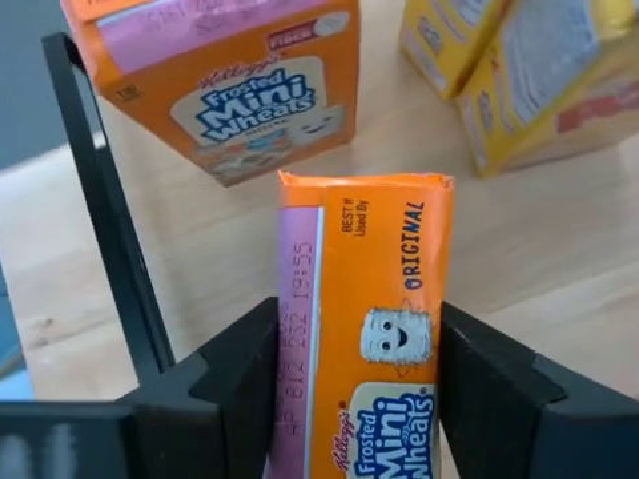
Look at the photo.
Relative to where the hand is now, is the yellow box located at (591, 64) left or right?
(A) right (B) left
(A)

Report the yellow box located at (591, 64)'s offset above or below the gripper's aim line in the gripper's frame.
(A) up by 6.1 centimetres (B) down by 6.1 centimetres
(A)

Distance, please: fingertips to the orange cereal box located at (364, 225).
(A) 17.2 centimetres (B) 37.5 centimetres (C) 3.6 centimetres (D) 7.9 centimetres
(C)

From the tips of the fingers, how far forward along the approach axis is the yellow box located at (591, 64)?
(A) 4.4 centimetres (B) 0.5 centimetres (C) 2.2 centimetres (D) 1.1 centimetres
(C)

